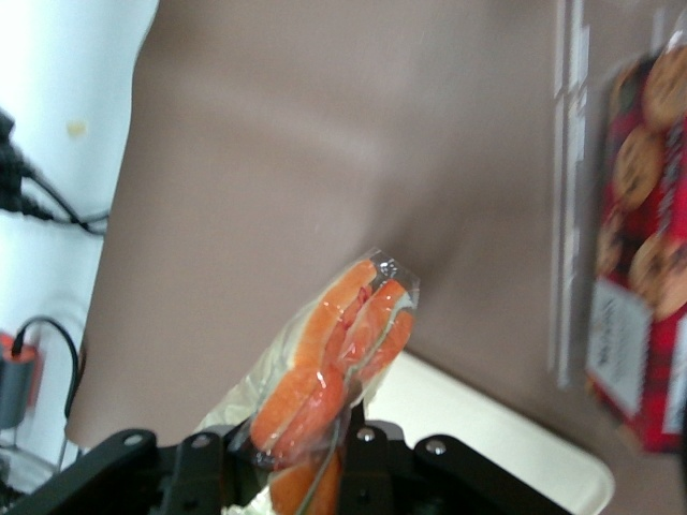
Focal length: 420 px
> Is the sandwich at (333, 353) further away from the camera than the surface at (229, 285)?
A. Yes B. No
B. No
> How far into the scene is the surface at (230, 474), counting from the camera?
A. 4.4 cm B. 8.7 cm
B. 8.7 cm
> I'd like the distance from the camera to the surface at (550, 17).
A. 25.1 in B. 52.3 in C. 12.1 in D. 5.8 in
C. 12.1 in
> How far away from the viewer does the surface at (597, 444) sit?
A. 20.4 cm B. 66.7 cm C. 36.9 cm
C. 36.9 cm
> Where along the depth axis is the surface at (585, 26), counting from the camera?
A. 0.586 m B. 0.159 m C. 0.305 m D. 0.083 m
C. 0.305 m
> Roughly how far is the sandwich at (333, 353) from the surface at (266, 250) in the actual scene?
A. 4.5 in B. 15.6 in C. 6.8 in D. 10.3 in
D. 10.3 in
